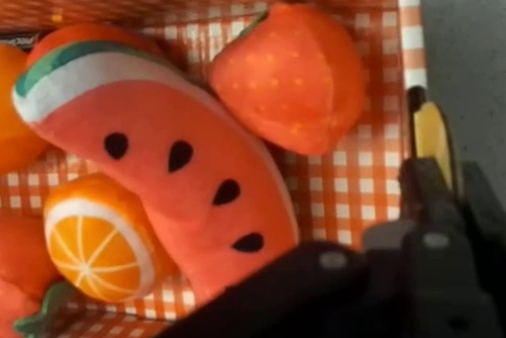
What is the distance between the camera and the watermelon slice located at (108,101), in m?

0.229

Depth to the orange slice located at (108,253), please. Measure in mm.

277

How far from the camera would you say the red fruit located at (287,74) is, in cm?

23.7

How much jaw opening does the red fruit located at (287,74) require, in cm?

4.8

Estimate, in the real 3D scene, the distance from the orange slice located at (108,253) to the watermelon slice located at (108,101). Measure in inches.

2.9

